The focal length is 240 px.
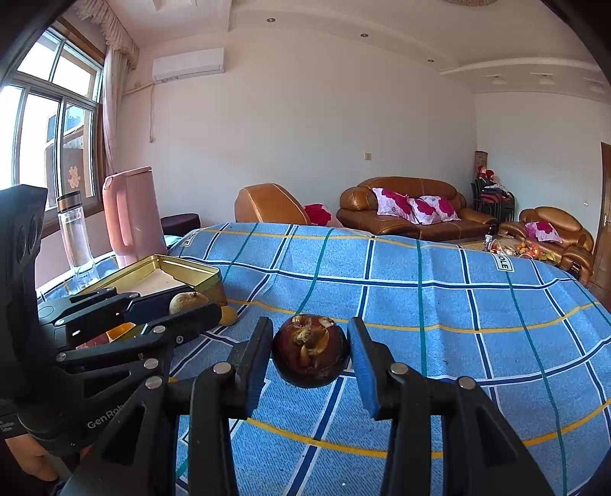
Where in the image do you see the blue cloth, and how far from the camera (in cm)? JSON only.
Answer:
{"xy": [438, 305], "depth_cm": 27.2}

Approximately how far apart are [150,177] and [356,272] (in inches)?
18.62

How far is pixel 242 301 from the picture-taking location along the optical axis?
32.7 centimetres

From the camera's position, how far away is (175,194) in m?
2.164

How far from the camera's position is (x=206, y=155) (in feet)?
6.965

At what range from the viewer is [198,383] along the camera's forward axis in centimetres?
6.6

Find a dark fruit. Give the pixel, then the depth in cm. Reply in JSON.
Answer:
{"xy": [310, 356], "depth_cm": 10.2}

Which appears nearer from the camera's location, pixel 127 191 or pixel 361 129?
pixel 127 191

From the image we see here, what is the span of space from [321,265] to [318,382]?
271 millimetres

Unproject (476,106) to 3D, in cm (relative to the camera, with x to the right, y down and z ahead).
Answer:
(312.9, -291.0, 275.5)

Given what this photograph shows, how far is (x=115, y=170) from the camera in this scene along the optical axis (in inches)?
69.94

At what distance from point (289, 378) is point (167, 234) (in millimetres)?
2106

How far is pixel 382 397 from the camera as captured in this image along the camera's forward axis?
0.065 meters

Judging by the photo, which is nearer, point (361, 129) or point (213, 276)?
point (213, 276)

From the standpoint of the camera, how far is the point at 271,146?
7.549 ft

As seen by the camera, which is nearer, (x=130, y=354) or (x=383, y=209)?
(x=130, y=354)

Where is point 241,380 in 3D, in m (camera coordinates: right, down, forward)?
(-0.023, 0.042, 0.073)

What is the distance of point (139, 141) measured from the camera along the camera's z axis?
5.852 feet

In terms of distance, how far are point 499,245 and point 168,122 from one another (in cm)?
323.6
